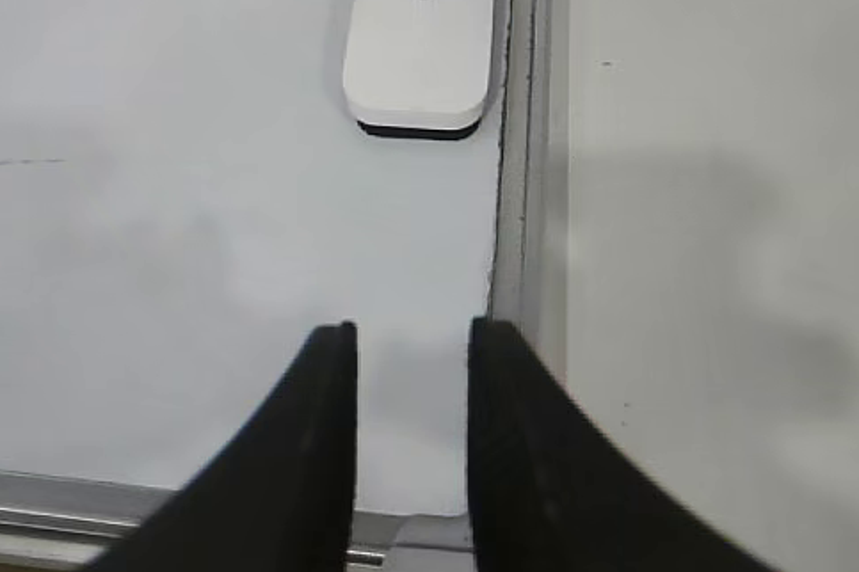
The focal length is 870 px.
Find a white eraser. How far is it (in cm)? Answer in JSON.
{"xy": [420, 38], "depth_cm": 38.1}
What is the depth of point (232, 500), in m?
0.08
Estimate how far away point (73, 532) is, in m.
0.29
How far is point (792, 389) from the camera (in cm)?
32.0
